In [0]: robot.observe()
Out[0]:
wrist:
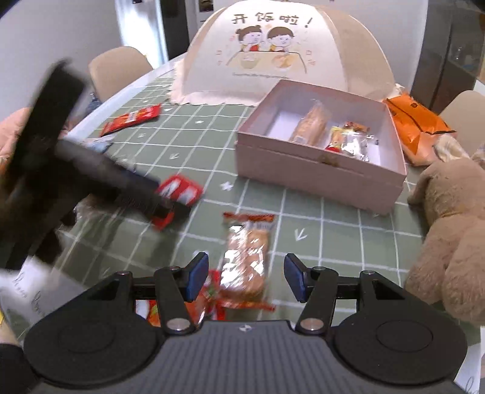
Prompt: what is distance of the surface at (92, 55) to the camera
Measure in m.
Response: 1.505

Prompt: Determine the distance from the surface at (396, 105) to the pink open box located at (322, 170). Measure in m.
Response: 0.261

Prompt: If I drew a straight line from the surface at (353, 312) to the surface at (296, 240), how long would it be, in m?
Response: 0.096

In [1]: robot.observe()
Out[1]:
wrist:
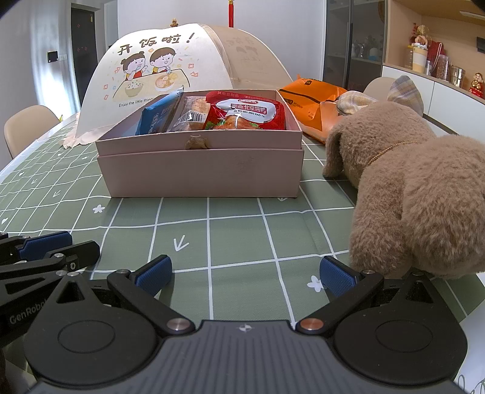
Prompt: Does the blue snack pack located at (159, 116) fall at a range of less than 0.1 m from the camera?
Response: no

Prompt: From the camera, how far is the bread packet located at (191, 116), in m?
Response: 0.236

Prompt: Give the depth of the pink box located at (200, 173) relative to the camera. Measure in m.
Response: 0.202

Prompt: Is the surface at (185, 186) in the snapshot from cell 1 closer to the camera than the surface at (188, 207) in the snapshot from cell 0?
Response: yes

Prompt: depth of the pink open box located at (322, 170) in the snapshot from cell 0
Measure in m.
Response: 0.237

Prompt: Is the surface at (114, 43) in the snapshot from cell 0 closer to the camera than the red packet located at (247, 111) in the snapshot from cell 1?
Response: no

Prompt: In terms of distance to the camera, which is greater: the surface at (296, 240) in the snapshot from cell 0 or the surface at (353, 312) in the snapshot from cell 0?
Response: surface at (296, 240) in the snapshot from cell 0

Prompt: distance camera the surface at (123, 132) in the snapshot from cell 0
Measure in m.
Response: 0.393

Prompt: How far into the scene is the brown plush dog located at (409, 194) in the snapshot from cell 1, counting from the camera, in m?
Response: 0.095

